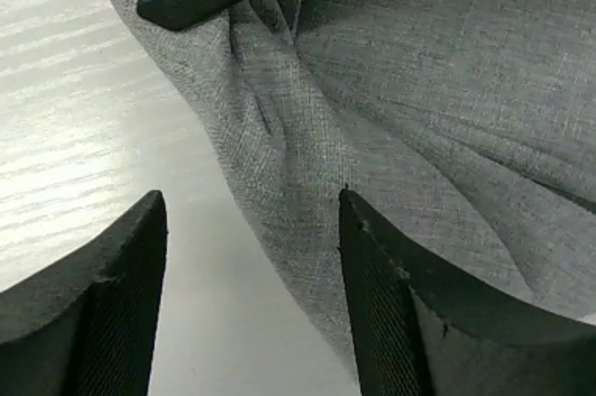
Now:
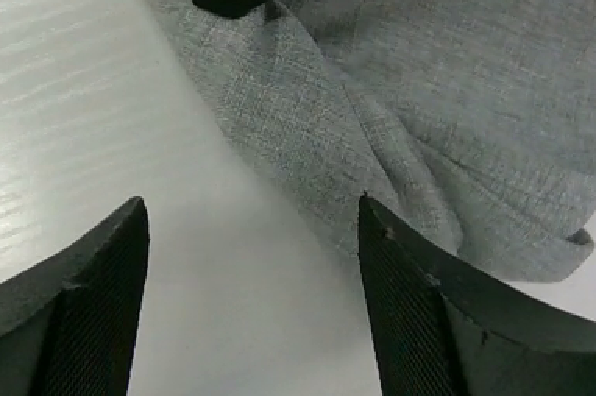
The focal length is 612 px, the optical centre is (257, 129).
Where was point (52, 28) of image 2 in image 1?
[82, 45]
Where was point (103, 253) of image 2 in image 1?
on the gripper
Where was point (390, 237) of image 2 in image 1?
on the gripper
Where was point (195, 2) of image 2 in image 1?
moved
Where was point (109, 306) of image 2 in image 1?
on the gripper
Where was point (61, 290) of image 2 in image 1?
on the gripper
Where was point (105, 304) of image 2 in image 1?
on the gripper
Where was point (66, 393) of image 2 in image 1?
on the gripper
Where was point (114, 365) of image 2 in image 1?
on the gripper
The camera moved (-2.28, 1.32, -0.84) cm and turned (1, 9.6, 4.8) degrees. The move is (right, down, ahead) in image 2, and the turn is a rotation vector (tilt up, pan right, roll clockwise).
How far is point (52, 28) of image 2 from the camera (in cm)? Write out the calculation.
Same point in image 1: (82, 45)
Lens distortion: small
Corrected for the turn = (82, 45) rotated by (-1, -9.6, -4.8) degrees = (-42, 71)
Shift in x = -42 - 52 = -94 px
Pixels from centre = -42 - 257 = -299 px
Depth = (focal length × move right - pixels from centre × move ahead) / shift = (612 × (-2.28) - (-299) × (-0.84)) / (-94) = (-1395.36 - 251.16) / (-94) = -1646.52 / (-94) = 17.5 cm
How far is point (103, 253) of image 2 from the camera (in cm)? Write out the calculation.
Same point in image 1: it moves with the camera, so can't triangulate
Estimated depth ≈ 11.2 cm
